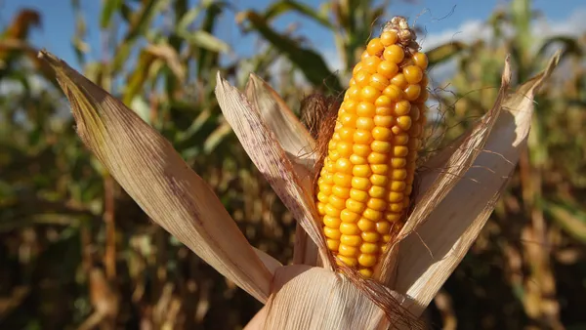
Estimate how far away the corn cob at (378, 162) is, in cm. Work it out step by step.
Edge pixels: (406, 21), (337, 263)
True span ≈ 11.7 cm
Apparent span = √((406 − 337)² + (263 − 21)²) = 252 px
Focal length ≈ 410 px
Distance from the camera = focal length × true span ÷ apparent span = 410 × 11.7 ÷ 252 = 19.0 cm
